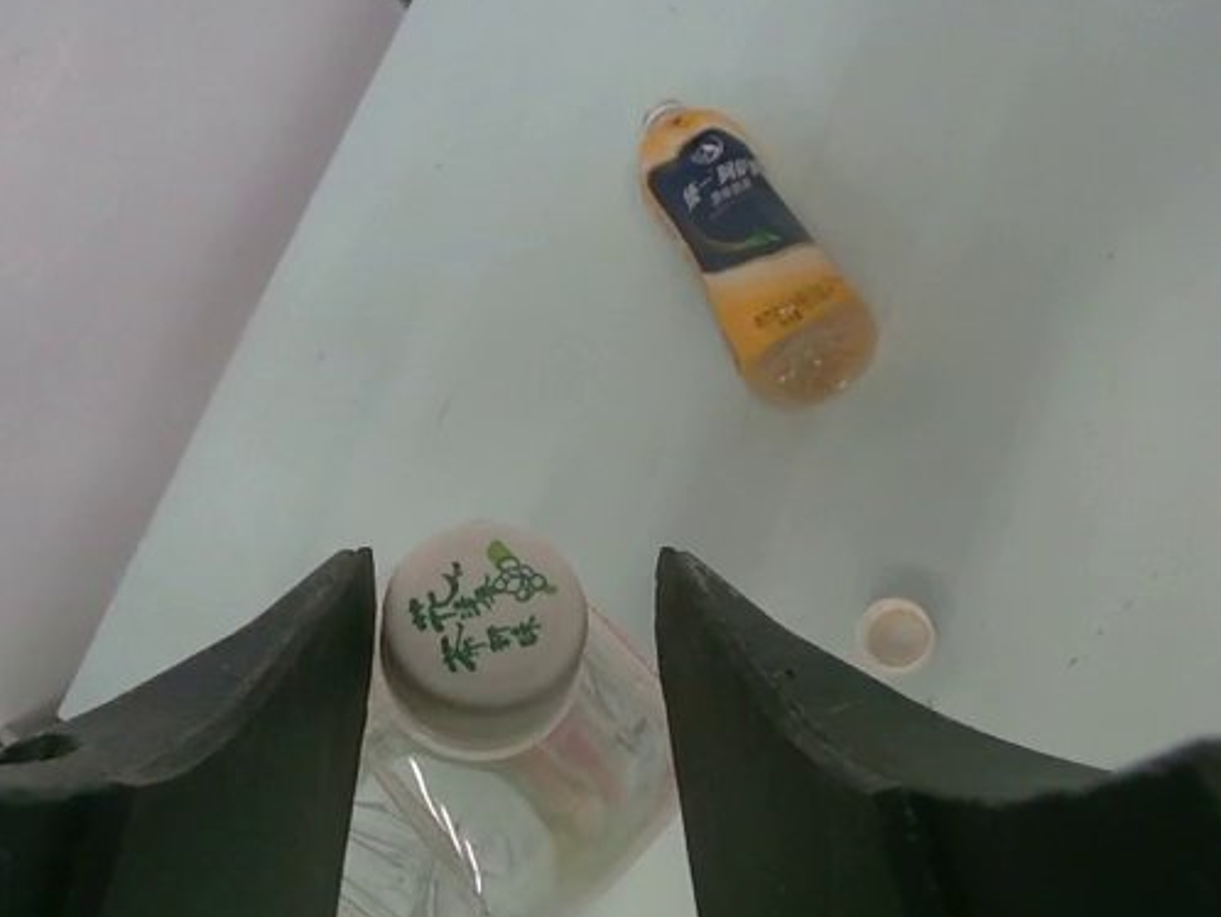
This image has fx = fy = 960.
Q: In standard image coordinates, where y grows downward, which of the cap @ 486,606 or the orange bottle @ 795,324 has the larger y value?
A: The cap.
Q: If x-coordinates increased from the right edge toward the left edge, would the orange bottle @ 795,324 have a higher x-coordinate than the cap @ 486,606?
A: No.
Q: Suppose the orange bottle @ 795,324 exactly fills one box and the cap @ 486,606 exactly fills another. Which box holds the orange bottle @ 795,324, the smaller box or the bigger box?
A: The bigger box.
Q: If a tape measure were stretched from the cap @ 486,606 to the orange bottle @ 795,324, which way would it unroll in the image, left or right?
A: Right.
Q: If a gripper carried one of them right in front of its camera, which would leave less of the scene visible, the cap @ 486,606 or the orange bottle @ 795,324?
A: The orange bottle.
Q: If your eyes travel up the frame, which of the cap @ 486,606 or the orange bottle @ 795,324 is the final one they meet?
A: The orange bottle.
